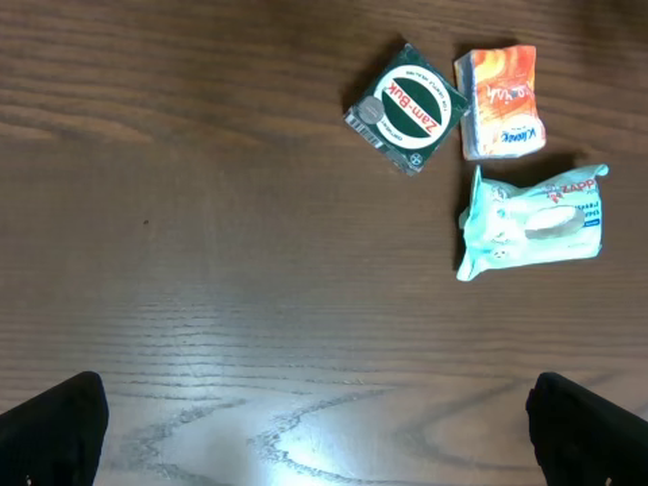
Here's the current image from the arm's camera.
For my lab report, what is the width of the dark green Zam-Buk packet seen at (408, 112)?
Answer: 61 millimetres
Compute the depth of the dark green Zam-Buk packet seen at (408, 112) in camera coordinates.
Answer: 297 millimetres
